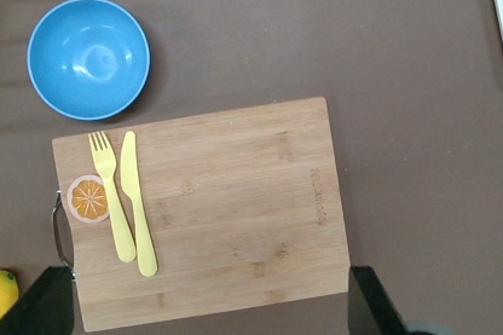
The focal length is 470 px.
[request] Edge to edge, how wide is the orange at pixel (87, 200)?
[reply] about 1.9 inches
